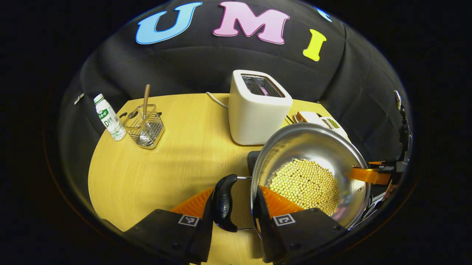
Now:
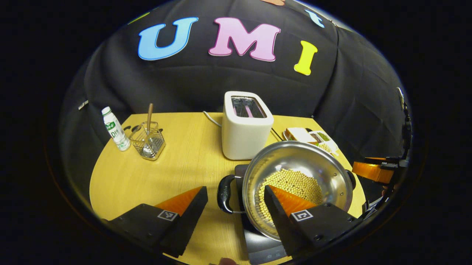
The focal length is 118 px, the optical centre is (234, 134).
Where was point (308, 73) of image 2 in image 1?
[317, 59]
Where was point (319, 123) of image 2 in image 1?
[327, 109]
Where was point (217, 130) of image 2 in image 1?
[223, 112]
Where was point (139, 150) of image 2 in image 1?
[136, 138]
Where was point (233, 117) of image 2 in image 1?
[247, 95]
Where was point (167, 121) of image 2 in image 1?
[167, 104]
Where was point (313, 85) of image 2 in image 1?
[322, 71]
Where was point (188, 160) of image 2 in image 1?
[192, 146]
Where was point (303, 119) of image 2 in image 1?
[312, 104]
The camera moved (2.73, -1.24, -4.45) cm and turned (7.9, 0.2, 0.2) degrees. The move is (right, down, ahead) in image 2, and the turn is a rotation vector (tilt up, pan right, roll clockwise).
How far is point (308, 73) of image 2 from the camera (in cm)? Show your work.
Match in image 1: (317, 59)
Lens distortion: too large to triangulate
Depth by eye ≈ 56.0 cm
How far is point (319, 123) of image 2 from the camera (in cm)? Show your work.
Match in image 1: (327, 109)
Lens distortion: too large to triangulate
Depth by eye ≈ 78.5 cm
